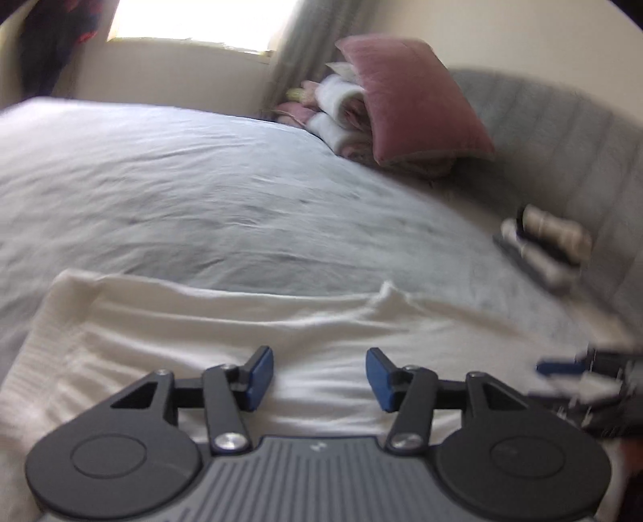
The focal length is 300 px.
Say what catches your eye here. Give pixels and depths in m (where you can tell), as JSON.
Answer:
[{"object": "grey headboard", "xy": [562, 140]}, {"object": "pink pillow", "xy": [414, 100], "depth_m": 0.762}]

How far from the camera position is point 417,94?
2.495ft

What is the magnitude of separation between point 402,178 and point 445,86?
0.367 m

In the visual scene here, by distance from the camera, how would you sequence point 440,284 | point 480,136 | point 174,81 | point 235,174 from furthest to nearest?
point 174,81
point 480,136
point 235,174
point 440,284

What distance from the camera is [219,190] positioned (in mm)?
364

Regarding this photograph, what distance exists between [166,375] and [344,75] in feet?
4.448

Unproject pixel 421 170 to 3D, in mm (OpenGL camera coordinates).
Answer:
(376, 417, -1006)

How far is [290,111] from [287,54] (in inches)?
21.11

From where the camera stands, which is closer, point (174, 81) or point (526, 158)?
point (526, 158)

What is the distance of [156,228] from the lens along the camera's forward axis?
241mm

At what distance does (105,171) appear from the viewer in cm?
31.5

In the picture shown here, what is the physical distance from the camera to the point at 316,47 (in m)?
1.805

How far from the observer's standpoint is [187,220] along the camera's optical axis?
0.270 m

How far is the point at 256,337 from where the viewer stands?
0.168 meters

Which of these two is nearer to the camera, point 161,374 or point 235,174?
point 161,374

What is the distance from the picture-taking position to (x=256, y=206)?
354 millimetres

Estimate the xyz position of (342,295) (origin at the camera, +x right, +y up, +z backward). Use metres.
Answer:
(0.019, -0.010, -0.249)

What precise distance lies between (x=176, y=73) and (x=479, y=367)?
2475mm
